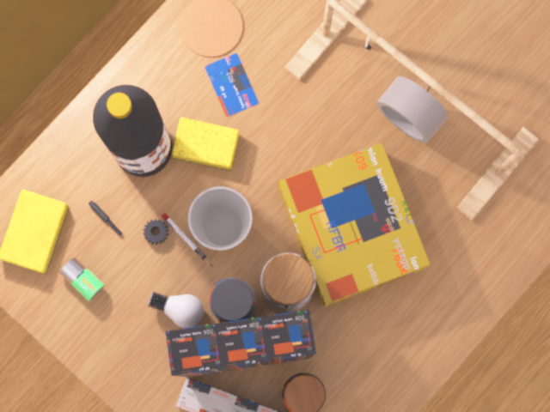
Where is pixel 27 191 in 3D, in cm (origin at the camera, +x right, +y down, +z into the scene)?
(-36.5, -2.1, 192.5)

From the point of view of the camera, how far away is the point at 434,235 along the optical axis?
1.947m

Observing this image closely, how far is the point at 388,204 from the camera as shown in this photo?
1891mm

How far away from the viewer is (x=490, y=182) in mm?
1946

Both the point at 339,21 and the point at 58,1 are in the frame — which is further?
the point at 58,1

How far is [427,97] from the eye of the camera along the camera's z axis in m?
1.847

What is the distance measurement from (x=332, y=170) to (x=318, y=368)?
293 millimetres

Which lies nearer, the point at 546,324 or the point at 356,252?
the point at 356,252

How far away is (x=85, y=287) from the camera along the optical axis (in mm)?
1903

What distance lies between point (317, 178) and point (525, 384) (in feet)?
2.767

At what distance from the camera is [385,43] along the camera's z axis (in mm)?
1795

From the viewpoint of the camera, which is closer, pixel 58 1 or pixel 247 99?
pixel 247 99

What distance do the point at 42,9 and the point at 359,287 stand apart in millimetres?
821

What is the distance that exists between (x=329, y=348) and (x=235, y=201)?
0.260 m

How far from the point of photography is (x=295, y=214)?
6.196ft

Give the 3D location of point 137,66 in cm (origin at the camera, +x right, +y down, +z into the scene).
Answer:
(-20.8, -21.2, 198.1)

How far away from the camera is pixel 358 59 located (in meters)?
1.983
